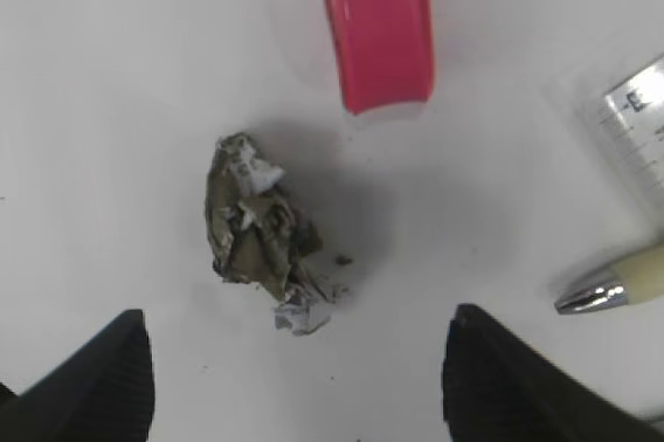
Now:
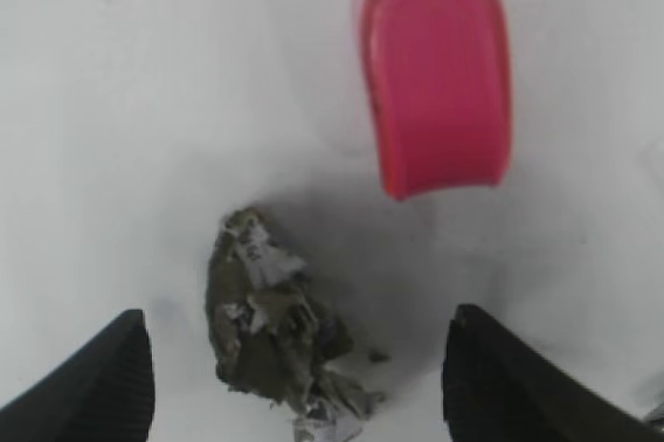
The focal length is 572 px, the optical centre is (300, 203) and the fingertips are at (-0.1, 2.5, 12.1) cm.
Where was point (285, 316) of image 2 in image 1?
[268, 213]
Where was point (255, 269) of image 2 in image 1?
[244, 182]
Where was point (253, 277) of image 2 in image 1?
[242, 188]
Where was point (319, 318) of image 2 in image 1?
[295, 219]
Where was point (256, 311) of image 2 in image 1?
[245, 212]
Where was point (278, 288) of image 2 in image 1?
[263, 194]
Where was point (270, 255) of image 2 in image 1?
[257, 167]
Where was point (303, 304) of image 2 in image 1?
[282, 204]
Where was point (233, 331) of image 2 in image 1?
[227, 228]
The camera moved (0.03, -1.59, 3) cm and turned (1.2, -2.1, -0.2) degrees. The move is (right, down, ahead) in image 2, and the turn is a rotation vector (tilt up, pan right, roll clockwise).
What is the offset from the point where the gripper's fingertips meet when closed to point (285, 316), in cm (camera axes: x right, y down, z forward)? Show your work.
In image 1: (268, 213)
Lens distortion: small
Corrected for the turn = (268, 213) rotated by (-1.2, 2.1, 0.2) degrees = (289, 225)
Disparity in y = 225 - 316 = -91 px
Pixels from centre = 225 - 203 = 22 px
Depth = (focal length · move down - pixels from centre · move ahead) / disparity = (572 · (-1.59) - 22 · 3) / (-91) = (-909.48 - 66) / (-91) = -975.48 / (-91) = 10.7 cm
Right of the camera = (x - centre x) · depth / focal length = (285 - 300) · 10.7 / 572 = -0.3 cm
Down from the camera = (y - centre y) · depth / focal length = (316 - 203) · 10.7 / 572 = 2.1 cm
Offset = (right, down, depth) - fingertips = (-0.3, 2.1, 10.7) - (-0.1, 2.5, 12.1) = (-0.2, -0.4, -1.4) cm
Would the fingertips close on that exact spot? yes
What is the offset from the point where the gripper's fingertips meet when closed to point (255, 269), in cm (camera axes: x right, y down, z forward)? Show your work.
In image 1: (244, 182)
Lens distortion: small
Corrected for the turn = (244, 182) rotated by (-1.2, 2.1, 0.2) degrees = (265, 194)
Disparity in y = 194 - 269 = -75 px
Pixels from centre = 194 - 203 = -9 px
Depth = (focal length · move down - pixels from centre · move ahead) / disparity = (572 · (-1.59) - (-9) · 3) / (-75) = (-909.48 - (-27)) / (-75) = -882.48 / (-75) = 11.8 cm
Right of the camera = (x - centre x) · depth / focal length = (255 - 300) · 11.8 / 572 = -0.9 cm
Down from the camera = (y - centre y) · depth / focal length = (269 - 203) · 11.8 / 572 = 1.4 cm
Offset = (right, down, depth) - fingertips = (-0.9, 1.4, 11.8) - (-0.1, 2.5, 12.1) = (-0.8, -1.1, -0.3) cm
Would the fingertips close on that exact spot? maybe
